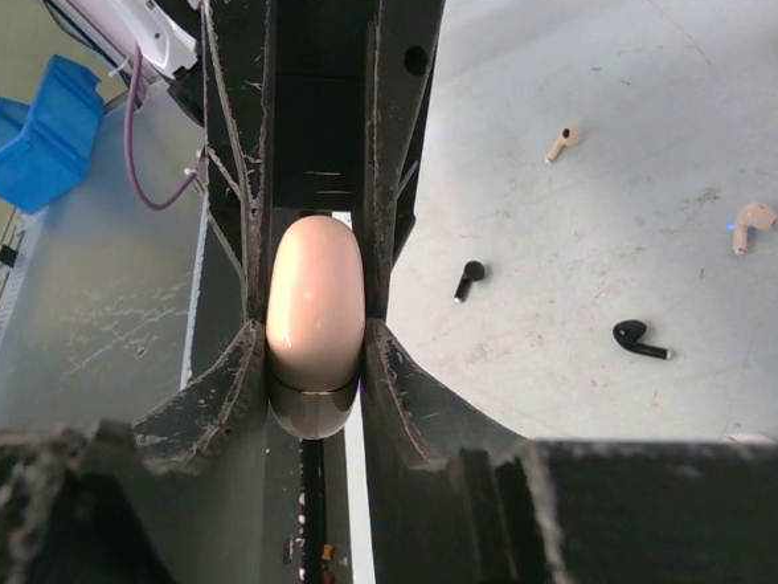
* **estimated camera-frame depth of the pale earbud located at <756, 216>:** 321 millimetres
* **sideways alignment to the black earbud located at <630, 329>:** right 180 millimetres
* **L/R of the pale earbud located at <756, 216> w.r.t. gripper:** right
